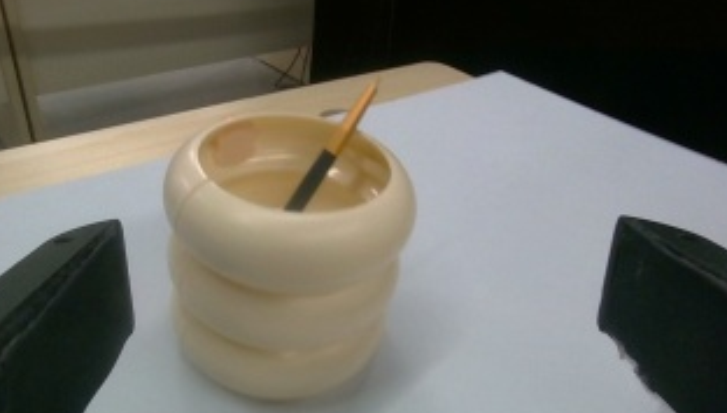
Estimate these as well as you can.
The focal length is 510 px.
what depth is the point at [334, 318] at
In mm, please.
The camera is 193 mm from the point at [334, 318].
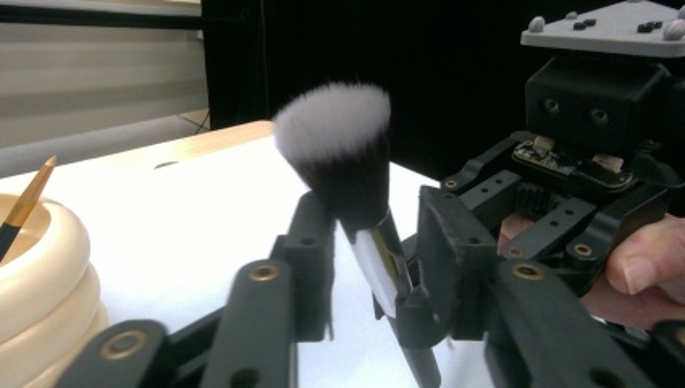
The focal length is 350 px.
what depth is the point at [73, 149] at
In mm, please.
The camera is 1486 mm from the point at [73, 149].
